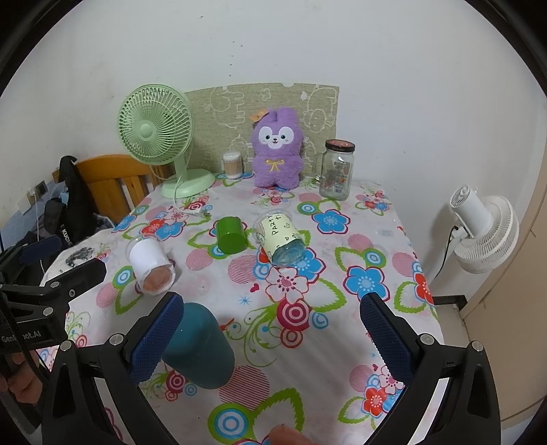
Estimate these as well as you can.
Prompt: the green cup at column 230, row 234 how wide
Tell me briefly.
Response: Around 4.8 cm across.

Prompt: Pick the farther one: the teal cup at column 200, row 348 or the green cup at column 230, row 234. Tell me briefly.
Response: The green cup, it's more distant.

